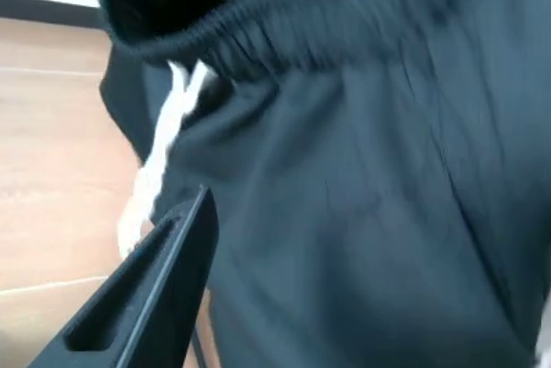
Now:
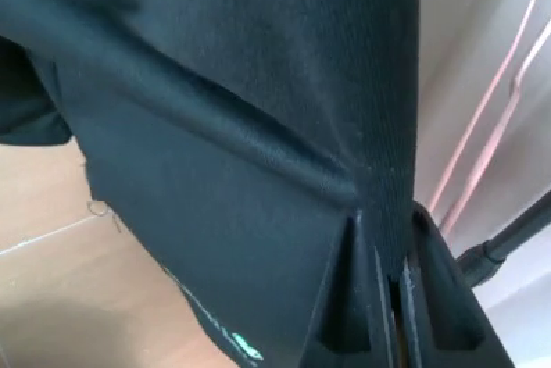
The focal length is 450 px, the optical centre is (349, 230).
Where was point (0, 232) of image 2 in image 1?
[35, 269]
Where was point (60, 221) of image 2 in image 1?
[90, 271]
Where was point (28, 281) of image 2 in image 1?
[45, 321]
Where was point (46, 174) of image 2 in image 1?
[91, 226]
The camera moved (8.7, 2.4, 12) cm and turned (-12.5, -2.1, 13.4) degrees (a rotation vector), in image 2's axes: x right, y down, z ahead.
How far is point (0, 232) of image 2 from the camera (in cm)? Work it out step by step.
Same point in image 1: (35, 269)
Lens distortion: too large to triangulate
Depth by eye ≈ 106.2 cm
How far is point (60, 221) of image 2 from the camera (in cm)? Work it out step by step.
Same point in image 1: (90, 271)
Lens distortion: small
Corrected for the turn = (90, 271) rotated by (12.5, 2.1, -13.4) degrees = (119, 229)
Parallax in x = 119 - 60 = 59 px
Pixels from centre = 119 - 349 = -230 px
Depth = (focal length · move right - pixels from centre · move ahead) / parallax = (450 · 8.7 - (-230) · 12) / 59 = (3915 - (-2760)) / 59 = 6675 / 59 = 113.1 cm
